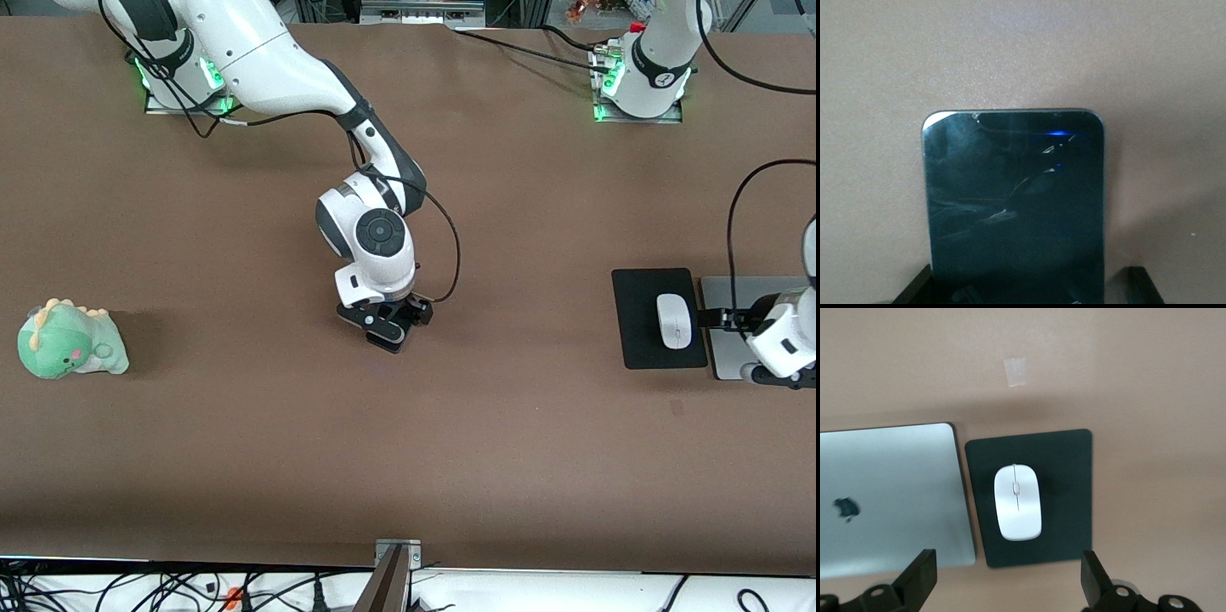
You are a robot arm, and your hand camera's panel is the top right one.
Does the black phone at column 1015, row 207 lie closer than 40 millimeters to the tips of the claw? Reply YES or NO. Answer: NO
